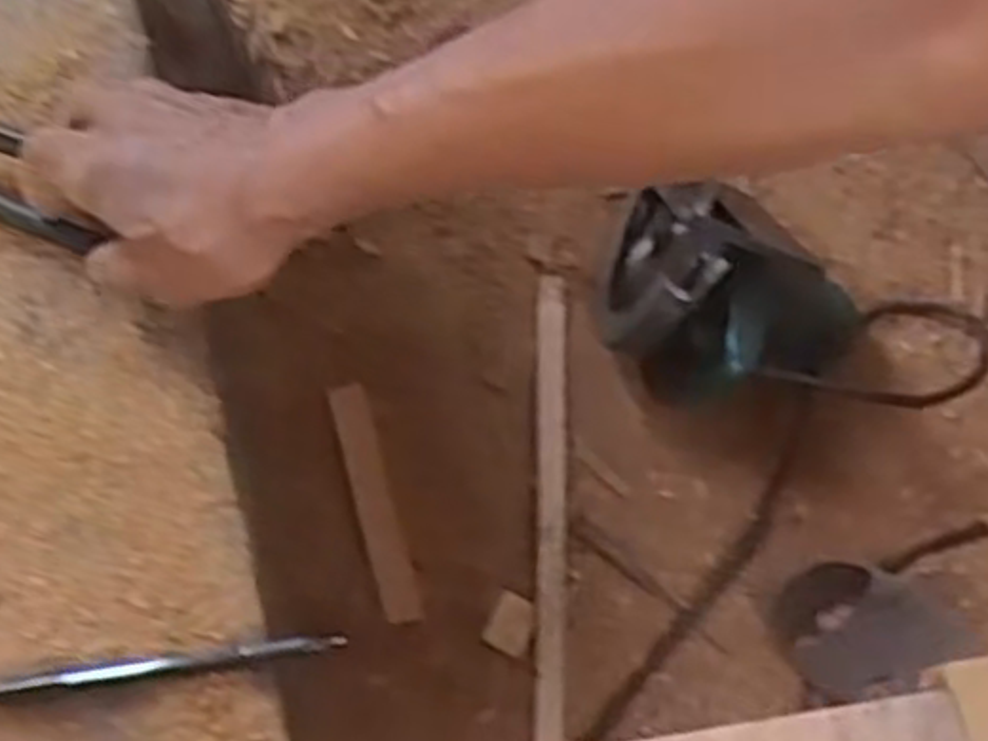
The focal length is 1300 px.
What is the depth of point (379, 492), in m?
1.18
